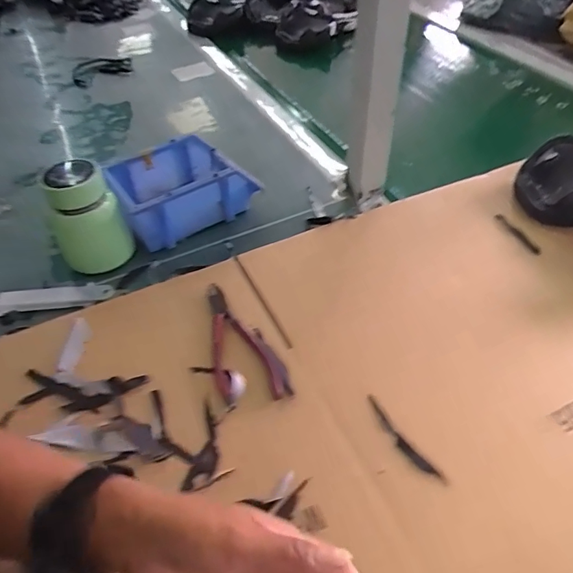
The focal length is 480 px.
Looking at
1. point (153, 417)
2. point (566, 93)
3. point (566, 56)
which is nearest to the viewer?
point (153, 417)

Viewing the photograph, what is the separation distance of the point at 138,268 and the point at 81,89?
55.8 centimetres

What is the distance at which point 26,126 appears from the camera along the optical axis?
865mm

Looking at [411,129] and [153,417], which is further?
[411,129]

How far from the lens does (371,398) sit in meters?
0.448

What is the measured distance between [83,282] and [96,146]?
0.340 m

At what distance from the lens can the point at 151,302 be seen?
53.6 cm

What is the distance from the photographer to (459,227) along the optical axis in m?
0.612

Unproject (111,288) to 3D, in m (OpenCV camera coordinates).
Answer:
(-0.205, 0.003, 0.566)

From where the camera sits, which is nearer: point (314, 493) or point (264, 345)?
point (314, 493)

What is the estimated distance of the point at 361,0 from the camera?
0.507 meters

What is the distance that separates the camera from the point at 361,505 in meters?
0.387

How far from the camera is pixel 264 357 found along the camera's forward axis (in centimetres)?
48.1

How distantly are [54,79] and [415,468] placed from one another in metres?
1.022

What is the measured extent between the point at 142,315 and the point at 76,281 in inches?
4.63

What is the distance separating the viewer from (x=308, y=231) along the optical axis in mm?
613

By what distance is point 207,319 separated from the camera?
1.684 ft

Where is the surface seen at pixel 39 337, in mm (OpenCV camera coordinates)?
(-262, 54, 514)

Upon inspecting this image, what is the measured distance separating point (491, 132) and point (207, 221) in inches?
27.52

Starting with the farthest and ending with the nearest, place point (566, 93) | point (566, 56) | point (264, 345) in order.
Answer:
point (566, 56) → point (566, 93) → point (264, 345)

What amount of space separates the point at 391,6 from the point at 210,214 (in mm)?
309

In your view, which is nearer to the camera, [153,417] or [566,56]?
[153,417]

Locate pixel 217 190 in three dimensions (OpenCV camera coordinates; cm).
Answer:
(-8.6, -12.0, 60.5)
